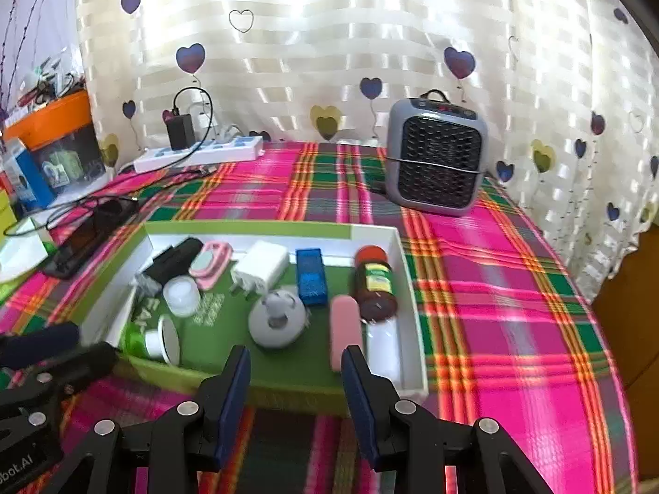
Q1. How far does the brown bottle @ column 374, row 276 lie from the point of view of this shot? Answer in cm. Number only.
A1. 19

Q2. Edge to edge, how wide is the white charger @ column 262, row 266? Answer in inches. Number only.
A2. 2

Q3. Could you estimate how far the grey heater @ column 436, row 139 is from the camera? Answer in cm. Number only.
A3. 25

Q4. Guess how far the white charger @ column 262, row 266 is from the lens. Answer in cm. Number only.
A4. 22

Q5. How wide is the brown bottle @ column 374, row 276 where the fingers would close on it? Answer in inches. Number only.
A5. 1

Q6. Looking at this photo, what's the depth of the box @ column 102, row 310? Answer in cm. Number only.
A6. 20

